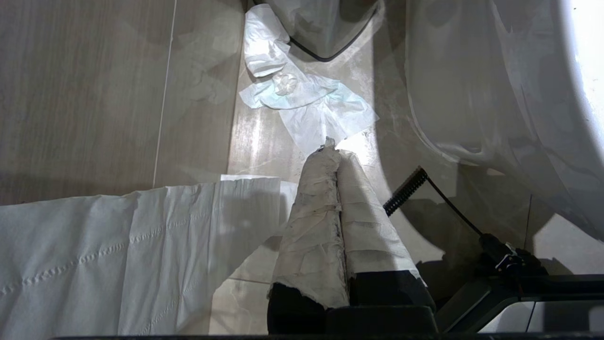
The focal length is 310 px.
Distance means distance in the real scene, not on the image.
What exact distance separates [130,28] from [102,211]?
22.7cm

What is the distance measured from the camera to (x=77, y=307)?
0.371 ft

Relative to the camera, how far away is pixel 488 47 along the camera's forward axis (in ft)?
1.067

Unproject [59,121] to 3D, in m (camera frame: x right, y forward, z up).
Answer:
(-0.171, 0.213, 0.038)

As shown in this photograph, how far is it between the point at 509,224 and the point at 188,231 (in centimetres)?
65.8

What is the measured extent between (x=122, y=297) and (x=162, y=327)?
0.054m

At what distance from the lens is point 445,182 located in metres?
0.617

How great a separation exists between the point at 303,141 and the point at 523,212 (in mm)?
478

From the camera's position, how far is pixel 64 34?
20.7 cm

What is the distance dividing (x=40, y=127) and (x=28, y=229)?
0.150 meters

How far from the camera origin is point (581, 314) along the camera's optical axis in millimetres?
365

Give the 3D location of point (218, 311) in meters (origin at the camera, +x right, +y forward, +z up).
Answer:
(-0.178, 0.647, -0.288)

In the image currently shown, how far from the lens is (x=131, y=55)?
0.922 feet

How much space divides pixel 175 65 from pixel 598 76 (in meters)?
0.386

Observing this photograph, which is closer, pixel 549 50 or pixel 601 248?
pixel 549 50

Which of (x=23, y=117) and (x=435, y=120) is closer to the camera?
(x=23, y=117)

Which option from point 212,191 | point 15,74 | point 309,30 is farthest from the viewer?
point 309,30

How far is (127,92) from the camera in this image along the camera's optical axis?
0.931 feet

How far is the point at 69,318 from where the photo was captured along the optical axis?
110 mm

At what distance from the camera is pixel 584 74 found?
19.2 centimetres

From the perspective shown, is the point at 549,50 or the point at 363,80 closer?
the point at 549,50

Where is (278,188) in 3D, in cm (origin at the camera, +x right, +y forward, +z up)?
(-4.6, 59.5, -2.5)

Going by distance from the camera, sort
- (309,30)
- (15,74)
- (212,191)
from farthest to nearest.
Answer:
(309,30) → (212,191) → (15,74)
